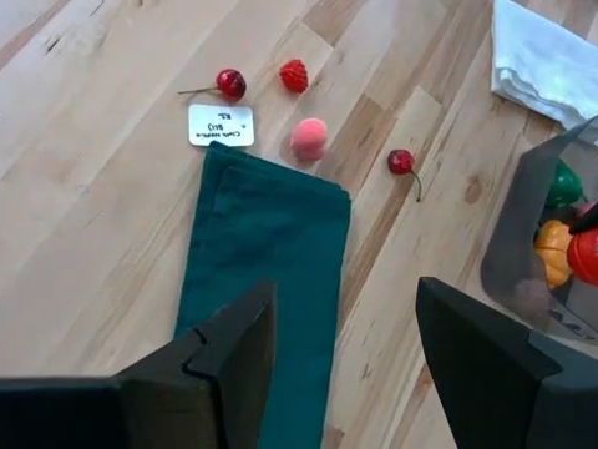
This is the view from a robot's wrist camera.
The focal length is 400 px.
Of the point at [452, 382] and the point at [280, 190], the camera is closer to the point at [452, 382].
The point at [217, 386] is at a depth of 0.059 metres.
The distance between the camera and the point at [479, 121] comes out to 0.427 metres.
